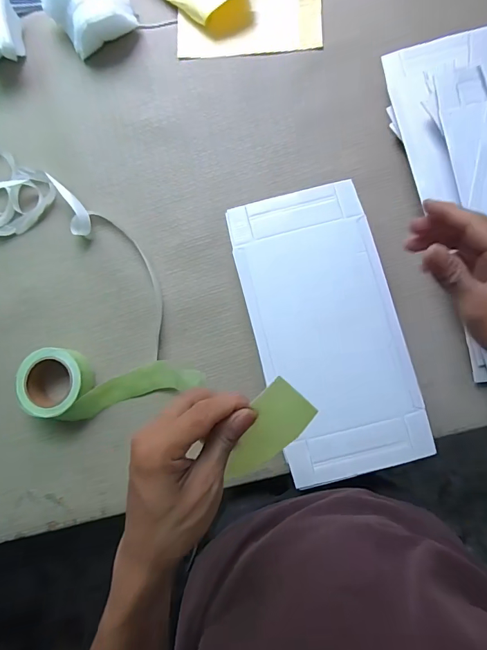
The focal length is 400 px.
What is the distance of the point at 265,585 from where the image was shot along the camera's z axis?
1.109ft

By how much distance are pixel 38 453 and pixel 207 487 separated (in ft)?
1.787

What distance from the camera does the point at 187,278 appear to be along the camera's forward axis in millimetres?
699

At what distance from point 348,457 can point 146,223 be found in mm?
510

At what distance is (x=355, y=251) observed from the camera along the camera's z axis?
1.913 feet

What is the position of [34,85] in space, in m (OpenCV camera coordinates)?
(-0.403, -0.461, 0.769)

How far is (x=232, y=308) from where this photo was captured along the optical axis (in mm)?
696

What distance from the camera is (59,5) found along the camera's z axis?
0.701m

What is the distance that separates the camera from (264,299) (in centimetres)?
58.4

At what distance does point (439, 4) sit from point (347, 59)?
0.801 feet

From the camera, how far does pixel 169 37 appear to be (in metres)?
0.758

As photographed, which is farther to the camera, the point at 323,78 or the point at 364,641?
the point at 323,78

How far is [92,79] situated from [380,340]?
713 mm

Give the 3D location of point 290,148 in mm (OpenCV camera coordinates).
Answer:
(87, -321, 722)

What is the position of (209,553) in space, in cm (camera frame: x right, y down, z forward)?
(-4.1, 27.4, 47.8)

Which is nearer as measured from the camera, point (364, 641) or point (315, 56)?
point (364, 641)

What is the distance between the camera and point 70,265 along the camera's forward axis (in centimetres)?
73.0

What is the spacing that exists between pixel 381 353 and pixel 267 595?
1.143ft

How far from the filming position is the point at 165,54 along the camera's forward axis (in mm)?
756

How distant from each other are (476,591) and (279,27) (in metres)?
0.890

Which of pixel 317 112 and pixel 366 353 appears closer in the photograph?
pixel 366 353

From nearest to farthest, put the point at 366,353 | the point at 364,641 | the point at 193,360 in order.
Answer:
1. the point at 364,641
2. the point at 366,353
3. the point at 193,360

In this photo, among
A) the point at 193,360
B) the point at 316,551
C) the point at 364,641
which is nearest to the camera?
the point at 364,641
